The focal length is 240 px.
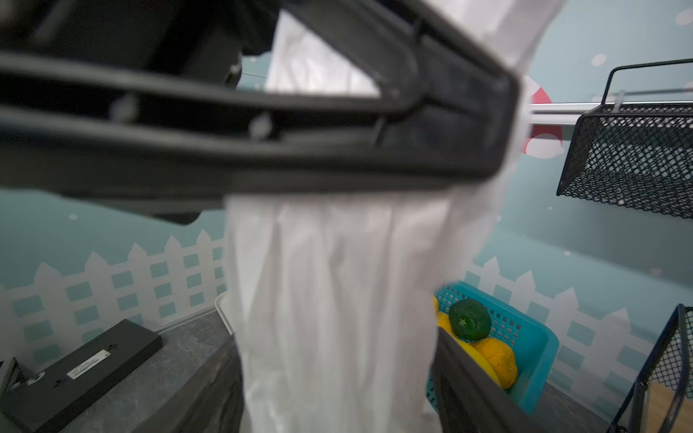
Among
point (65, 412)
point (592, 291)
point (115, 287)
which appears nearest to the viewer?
point (65, 412)

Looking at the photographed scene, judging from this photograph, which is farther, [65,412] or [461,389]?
[65,412]

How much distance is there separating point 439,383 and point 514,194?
1.611 ft

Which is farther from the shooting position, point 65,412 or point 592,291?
point 592,291

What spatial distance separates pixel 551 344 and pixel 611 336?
0.116 metres

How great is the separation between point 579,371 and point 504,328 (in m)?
0.139

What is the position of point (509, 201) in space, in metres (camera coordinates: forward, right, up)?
(0.468, 0.326, 0.011)

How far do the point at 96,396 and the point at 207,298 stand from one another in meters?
0.252

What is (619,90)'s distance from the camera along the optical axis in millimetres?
347

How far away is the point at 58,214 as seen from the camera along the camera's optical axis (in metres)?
0.409

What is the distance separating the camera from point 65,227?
418 mm

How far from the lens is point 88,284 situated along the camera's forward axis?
457 millimetres

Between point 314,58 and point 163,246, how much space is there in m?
0.609

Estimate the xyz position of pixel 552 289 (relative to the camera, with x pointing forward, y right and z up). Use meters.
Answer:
(0.435, 0.381, -0.139)

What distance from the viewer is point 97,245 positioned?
17.73 inches

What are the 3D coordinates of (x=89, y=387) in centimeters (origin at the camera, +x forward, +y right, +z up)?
(35.8, -37.1, -25.0)

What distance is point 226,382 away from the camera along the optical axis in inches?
2.79

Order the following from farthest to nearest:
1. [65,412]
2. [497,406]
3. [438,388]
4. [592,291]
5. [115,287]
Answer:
[115,287] → [592,291] → [65,412] → [438,388] → [497,406]

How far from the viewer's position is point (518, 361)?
40.9cm

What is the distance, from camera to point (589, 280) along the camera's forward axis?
397mm

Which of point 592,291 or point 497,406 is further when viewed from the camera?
point 592,291

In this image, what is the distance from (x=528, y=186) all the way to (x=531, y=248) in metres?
0.108

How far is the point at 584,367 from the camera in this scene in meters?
0.416
